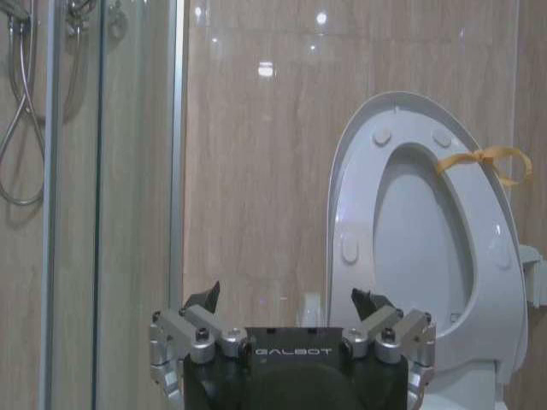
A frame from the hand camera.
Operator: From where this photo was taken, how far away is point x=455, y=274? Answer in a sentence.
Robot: Relative to the camera, point x=455, y=274 sits at a depth of 0.576 m.
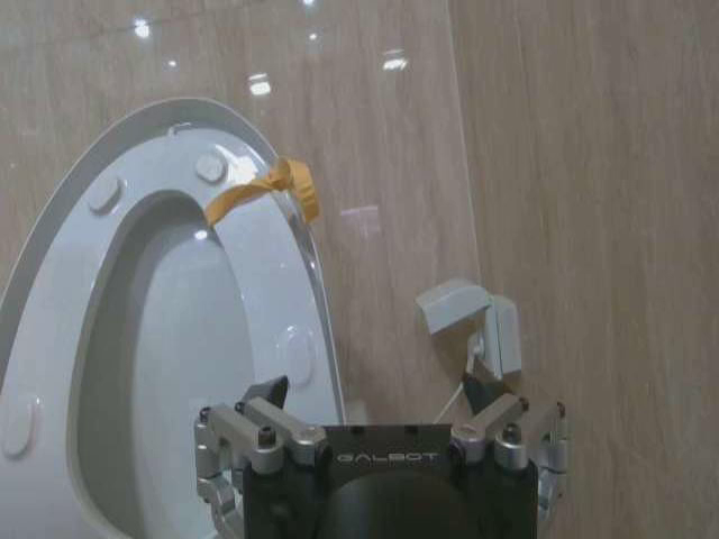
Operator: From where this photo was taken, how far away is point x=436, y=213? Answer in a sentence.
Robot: Relative to the camera, point x=436, y=213 sits at a depth of 0.713 m.
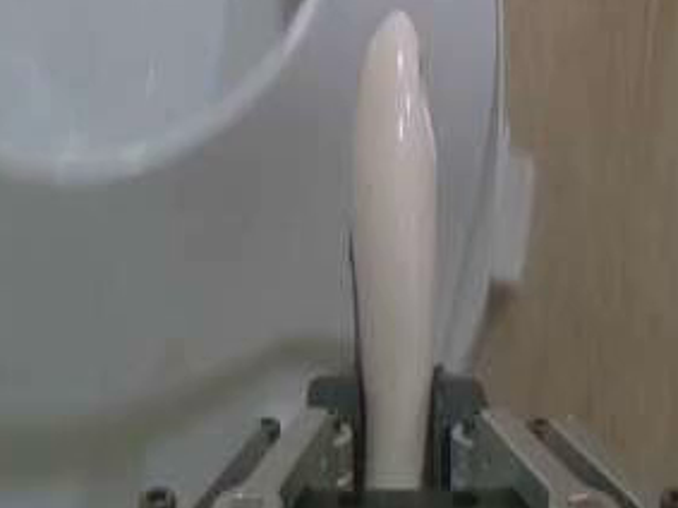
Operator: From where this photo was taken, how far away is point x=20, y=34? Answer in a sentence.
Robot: Relative to the camera, point x=20, y=34 sits at a depth of 0.281 m.
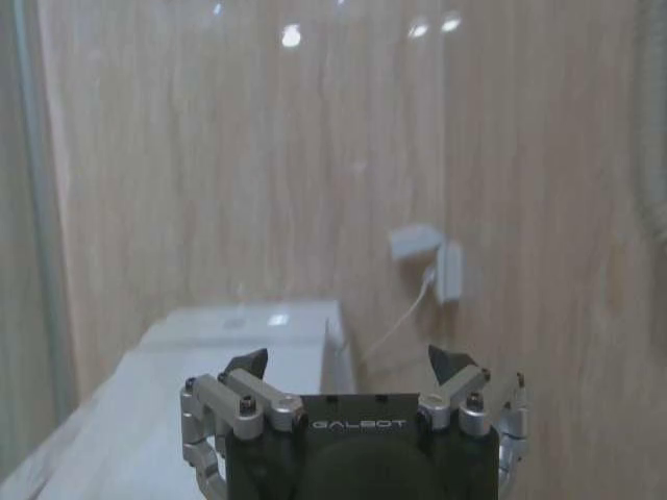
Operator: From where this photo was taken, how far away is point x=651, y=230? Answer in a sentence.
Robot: Relative to the camera, point x=651, y=230 sits at a depth of 0.256 m.
